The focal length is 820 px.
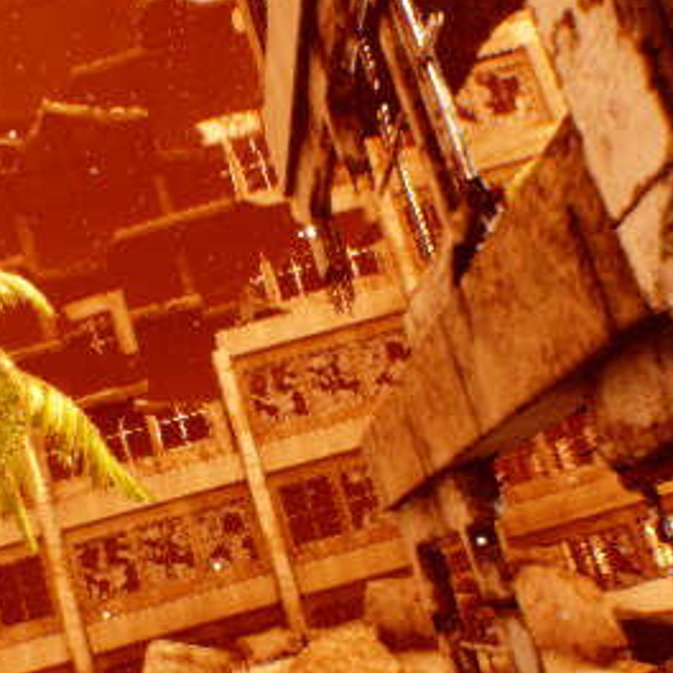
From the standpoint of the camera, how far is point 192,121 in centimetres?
3257

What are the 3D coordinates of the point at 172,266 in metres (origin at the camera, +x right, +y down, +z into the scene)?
(-5.96, -2.32, 29.21)

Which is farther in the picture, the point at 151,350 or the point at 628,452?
the point at 151,350

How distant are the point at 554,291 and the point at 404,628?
12.1 metres

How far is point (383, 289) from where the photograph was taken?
20980 mm

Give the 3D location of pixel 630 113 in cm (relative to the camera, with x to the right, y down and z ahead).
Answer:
(71, -53, 228)

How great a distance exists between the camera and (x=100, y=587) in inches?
980

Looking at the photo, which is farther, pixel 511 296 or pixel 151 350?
pixel 151 350

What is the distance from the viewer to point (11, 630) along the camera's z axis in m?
17.3

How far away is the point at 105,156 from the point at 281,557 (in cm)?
1539

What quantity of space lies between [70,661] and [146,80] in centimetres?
2015

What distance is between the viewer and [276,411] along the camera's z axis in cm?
2808

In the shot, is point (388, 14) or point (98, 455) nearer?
point (388, 14)

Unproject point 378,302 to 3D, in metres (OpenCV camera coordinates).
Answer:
(0.91, -0.69, 20.86)

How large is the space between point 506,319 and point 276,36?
12.4ft

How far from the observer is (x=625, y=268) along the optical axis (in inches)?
101

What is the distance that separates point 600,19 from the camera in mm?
2326

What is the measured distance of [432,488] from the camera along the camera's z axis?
5.69 m

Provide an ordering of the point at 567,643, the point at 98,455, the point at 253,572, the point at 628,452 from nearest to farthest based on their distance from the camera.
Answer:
the point at 628,452, the point at 98,455, the point at 567,643, the point at 253,572

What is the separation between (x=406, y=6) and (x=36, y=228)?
2765cm

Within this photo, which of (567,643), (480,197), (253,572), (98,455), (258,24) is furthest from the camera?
(253,572)

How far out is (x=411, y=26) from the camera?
441cm

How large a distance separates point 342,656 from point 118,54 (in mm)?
25129
